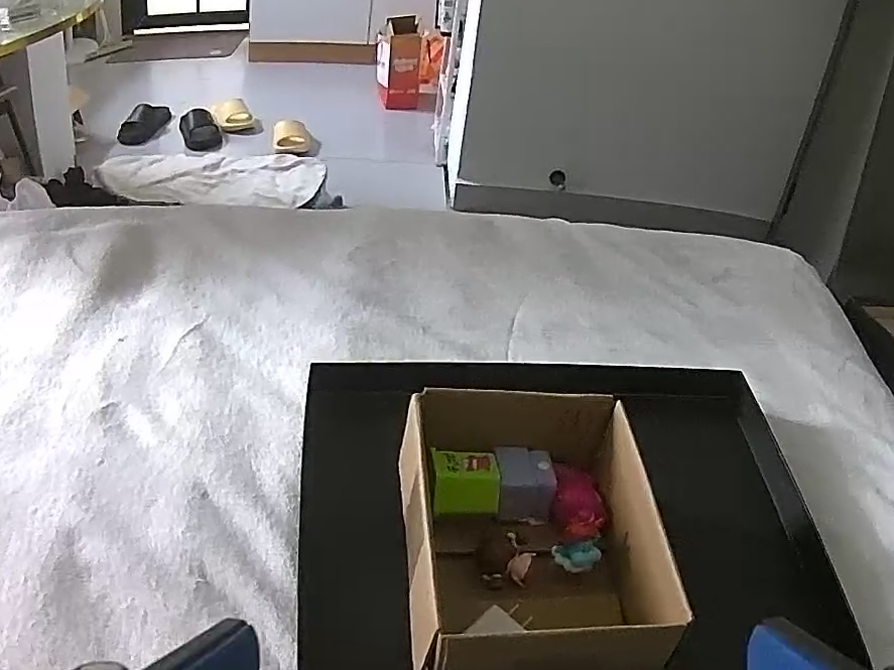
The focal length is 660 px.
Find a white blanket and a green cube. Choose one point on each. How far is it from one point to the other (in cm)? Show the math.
White blanket: at (9, 448), depth ≈ 48.2 cm
Green cube: at (463, 476), depth ≈ 47.1 cm
Gap in the image plane ≈ 42.1 cm
Depth gap = 48.2 − 47.1 = 1.1 cm
Distance = √(gap in the image plane² + depth gap²) = √(42.1² + 1.1²) = 42.1 cm
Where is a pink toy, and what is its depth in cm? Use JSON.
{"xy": [580, 517], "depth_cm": 47.6}
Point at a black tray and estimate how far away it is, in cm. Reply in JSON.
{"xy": [743, 535], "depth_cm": 52.6}
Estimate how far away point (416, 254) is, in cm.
72.1
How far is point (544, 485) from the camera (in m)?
0.479
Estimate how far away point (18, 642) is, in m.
0.370
